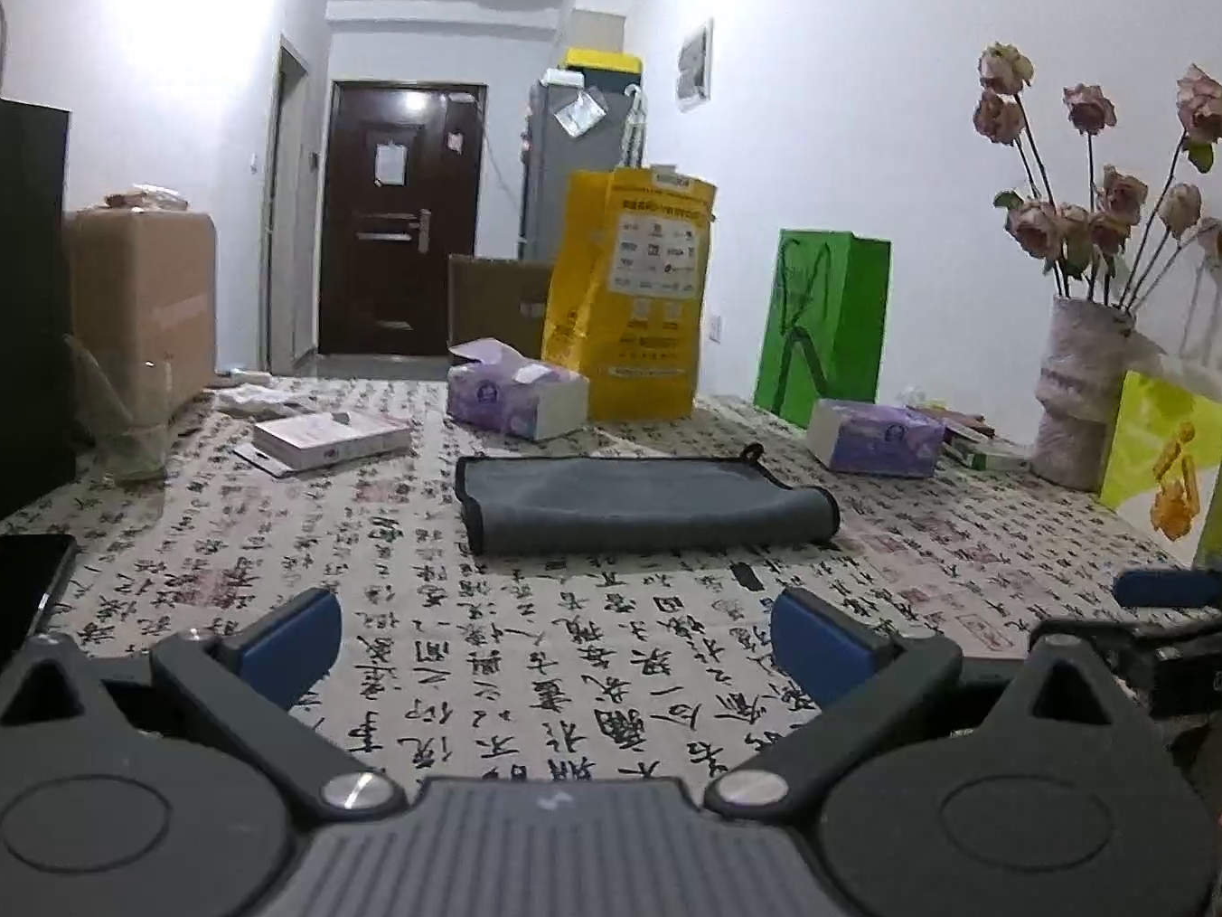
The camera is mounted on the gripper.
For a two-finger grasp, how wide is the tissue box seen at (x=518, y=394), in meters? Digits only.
0.085
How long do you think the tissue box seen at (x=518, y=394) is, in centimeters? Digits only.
15.9
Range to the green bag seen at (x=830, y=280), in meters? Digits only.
0.812
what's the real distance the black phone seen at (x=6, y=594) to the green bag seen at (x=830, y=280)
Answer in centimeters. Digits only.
90.1
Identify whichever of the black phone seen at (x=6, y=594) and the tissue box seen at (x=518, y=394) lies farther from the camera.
tissue box
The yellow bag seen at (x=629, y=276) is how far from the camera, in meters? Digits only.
0.753
